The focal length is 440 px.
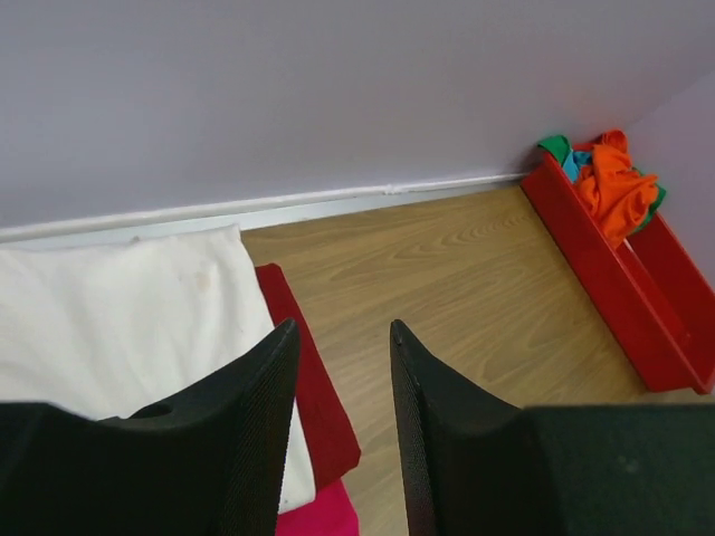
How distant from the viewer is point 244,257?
0.336m

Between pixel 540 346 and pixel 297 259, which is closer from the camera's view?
pixel 297 259

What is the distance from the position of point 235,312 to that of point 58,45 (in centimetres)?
18.3

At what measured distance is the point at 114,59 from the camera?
24.0 centimetres

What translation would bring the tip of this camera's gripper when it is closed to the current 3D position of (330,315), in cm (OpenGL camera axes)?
(-2.4, -2.3, -28.5)

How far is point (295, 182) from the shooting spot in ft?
1.519

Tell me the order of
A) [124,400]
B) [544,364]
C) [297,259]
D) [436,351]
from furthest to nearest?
[544,364] → [436,351] → [297,259] → [124,400]

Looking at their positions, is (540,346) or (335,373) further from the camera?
(540,346)

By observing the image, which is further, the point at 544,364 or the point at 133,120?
the point at 544,364

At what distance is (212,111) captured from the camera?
311 millimetres

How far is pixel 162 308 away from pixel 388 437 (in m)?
0.236

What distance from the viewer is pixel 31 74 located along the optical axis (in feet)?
0.748

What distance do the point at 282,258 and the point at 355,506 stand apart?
0.766 ft

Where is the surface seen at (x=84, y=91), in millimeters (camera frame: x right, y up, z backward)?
(-160, 106, -251)

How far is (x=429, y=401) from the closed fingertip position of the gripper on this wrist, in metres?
0.073

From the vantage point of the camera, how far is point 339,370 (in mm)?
413

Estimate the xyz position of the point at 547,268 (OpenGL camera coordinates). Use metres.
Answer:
(0.297, 0.008, -0.691)

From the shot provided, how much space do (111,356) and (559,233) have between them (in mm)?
682

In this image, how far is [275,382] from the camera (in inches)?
4.22

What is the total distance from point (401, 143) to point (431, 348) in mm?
233

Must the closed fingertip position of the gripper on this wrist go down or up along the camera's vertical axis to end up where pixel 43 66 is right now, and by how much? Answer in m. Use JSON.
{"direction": "up", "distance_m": 0.127}

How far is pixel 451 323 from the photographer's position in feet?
1.713

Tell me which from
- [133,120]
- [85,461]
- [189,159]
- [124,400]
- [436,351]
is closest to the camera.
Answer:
[85,461]

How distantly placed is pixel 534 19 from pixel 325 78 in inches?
7.93

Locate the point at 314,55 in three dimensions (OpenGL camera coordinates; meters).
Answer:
(-0.032, 0.153, -0.305)

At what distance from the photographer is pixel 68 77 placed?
0.783 feet

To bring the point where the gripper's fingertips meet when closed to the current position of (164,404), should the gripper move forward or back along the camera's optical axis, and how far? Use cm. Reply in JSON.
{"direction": "back", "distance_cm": 7.0}
